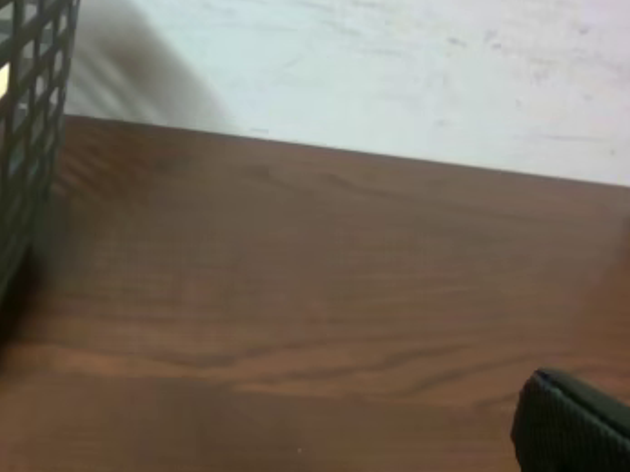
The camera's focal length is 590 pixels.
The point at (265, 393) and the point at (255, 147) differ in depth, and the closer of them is the point at (265, 393).
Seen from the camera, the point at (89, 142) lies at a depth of 0.53 metres.
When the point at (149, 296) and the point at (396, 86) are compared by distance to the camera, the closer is the point at (149, 296).
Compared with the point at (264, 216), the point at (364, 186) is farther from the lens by 0.10 metres.
